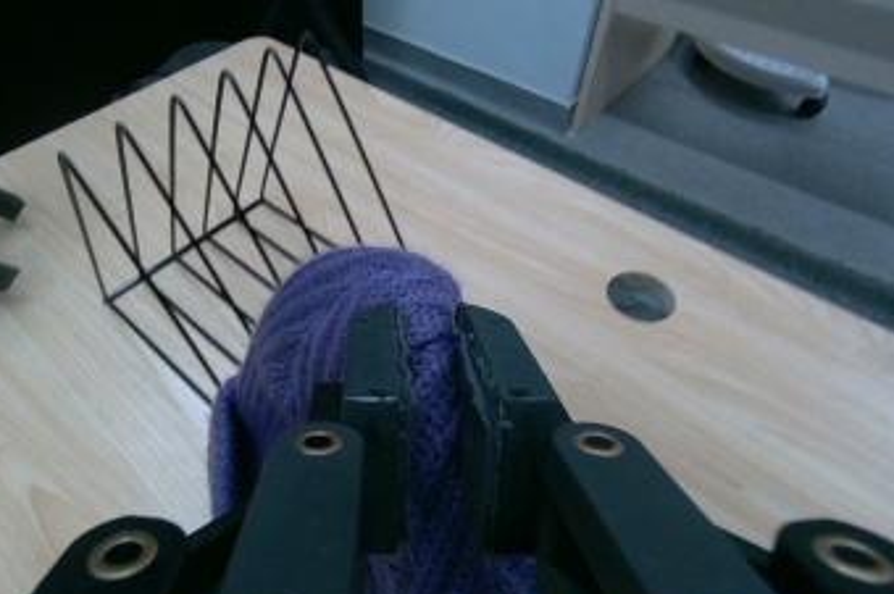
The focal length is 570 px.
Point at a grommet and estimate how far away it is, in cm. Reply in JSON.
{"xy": [640, 295], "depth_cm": 42.4}
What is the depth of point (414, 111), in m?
0.583
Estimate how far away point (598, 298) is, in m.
0.424
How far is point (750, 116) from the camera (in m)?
1.547
